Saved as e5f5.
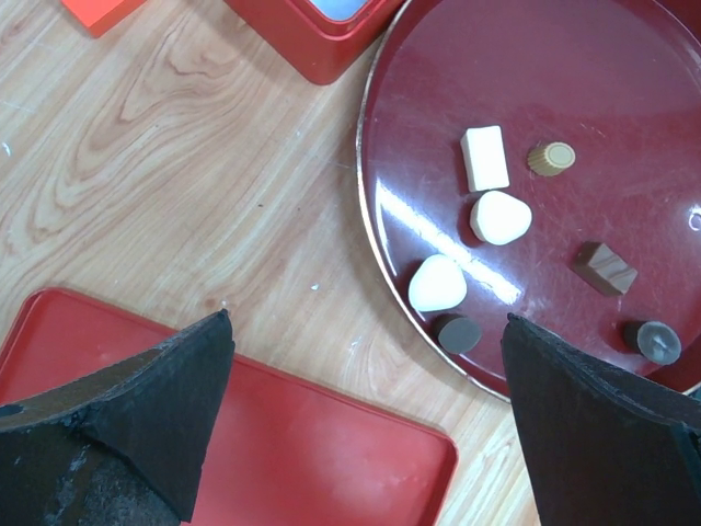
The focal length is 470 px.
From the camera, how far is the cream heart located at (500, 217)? around 10.6 inches
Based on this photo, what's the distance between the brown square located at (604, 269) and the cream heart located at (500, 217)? around 3.1 inches
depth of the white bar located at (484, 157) around 10.7 inches
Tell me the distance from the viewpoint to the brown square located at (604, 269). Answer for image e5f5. around 11.2 inches
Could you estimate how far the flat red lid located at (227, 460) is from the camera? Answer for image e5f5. around 10.3 inches
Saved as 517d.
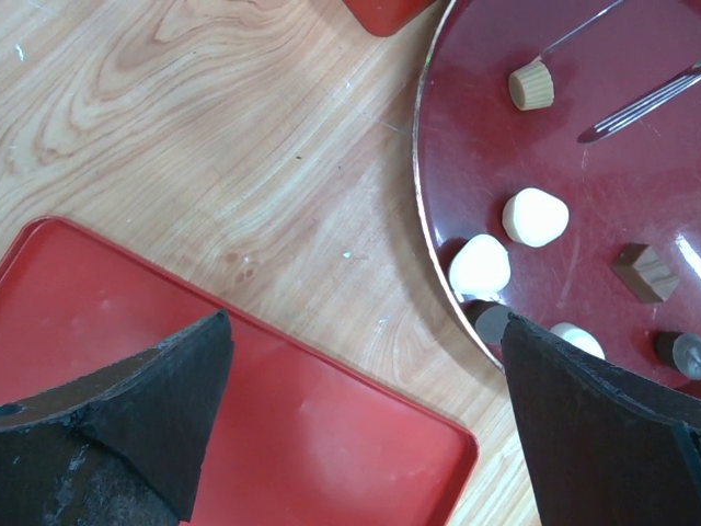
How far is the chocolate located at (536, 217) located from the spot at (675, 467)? around 7.8 inches
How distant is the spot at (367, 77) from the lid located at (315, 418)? around 7.1 inches
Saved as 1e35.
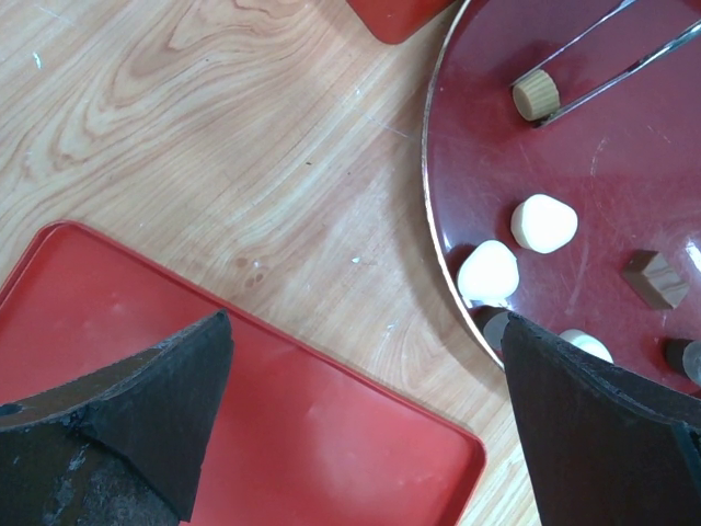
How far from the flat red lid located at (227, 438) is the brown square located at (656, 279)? around 10.0 inches
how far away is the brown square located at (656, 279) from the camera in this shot around 10.5 inches
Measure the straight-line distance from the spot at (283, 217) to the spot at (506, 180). around 5.0 inches
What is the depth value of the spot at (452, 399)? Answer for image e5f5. around 11.2 inches
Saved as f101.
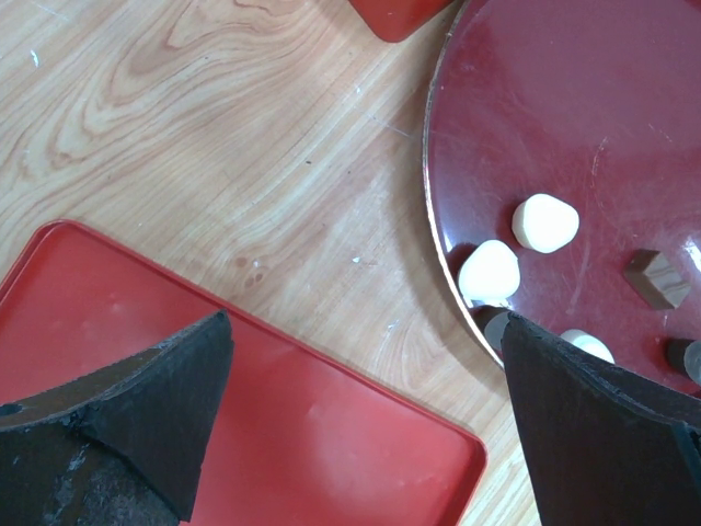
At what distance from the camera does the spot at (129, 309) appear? around 8.9 inches
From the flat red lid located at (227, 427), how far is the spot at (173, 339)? around 5.3 inches
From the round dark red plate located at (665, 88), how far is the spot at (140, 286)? around 12.8 inches
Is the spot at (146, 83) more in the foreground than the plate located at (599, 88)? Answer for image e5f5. yes
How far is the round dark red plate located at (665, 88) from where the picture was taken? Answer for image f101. around 11.3 inches
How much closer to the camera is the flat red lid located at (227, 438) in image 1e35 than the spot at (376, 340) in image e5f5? 1.7 inches
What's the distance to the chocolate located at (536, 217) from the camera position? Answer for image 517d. around 9.7 inches
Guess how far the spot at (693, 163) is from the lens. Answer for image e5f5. around 12.5 inches
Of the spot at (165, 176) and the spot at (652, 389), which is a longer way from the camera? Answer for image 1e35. the spot at (165, 176)
